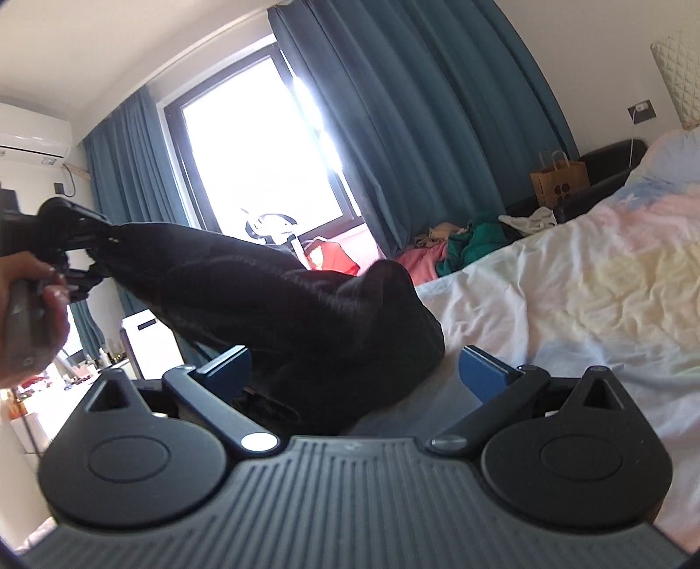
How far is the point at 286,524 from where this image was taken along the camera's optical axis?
3.7cm

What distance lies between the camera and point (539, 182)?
1.473 m

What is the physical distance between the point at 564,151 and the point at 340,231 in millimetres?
1495

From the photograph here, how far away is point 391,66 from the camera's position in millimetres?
1592

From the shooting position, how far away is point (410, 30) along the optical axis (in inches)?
60.54

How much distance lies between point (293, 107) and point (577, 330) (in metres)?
2.043

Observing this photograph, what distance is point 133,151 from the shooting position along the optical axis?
1751 mm

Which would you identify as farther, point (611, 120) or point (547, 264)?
point (611, 120)

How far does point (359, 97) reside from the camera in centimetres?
162.1

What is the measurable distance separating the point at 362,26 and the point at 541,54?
3.613 ft

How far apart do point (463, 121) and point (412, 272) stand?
903mm

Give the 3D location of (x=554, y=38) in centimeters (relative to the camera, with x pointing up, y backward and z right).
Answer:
(130.4, -121.7, 109.7)

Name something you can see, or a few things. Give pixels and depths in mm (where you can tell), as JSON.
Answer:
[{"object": "black garment", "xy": [280, 302]}, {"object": "bed", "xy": [569, 280], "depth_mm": 475}, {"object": "teal curtains", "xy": [438, 131], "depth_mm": 1624}, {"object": "brown paper bag", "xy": [558, 181], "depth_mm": 1397}, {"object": "window", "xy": [263, 144]}]

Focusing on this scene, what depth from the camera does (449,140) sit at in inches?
65.27

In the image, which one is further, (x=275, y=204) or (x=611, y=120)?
(x=275, y=204)

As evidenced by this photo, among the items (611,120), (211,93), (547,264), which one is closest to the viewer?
(547,264)

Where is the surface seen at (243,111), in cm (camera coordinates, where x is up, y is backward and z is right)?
(108.2, -190.9, -76.3)

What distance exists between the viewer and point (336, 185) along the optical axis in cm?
191.3
